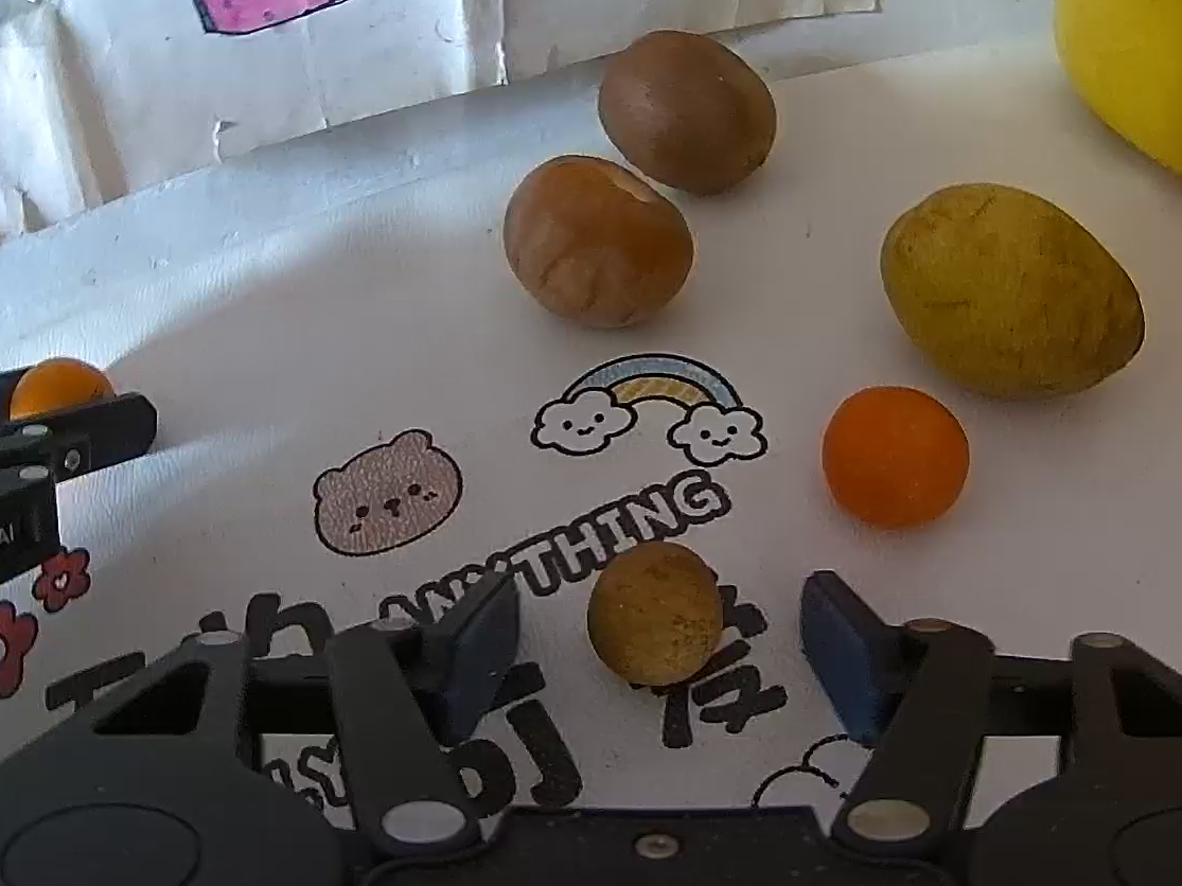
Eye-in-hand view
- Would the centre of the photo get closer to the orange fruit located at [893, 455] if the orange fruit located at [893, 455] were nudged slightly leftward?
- Yes.
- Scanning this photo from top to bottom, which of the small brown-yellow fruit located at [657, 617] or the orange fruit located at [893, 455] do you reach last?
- The small brown-yellow fruit.
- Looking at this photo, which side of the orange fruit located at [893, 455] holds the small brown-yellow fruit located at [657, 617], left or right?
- Left.
